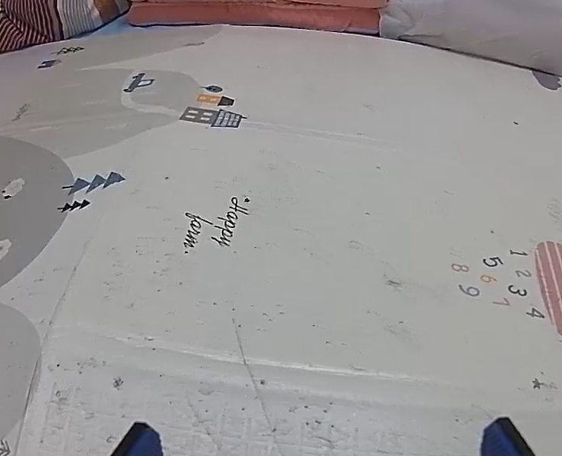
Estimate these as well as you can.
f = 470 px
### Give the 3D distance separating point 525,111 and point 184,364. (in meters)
0.760 m

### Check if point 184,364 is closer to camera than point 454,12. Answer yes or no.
Yes

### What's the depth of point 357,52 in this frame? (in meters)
0.910 m

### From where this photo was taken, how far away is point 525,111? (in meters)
0.802 m

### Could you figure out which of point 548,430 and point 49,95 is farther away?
Point 49,95

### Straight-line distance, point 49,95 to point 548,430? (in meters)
0.993 m

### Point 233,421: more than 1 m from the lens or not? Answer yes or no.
No

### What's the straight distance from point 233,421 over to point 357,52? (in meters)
0.760 m

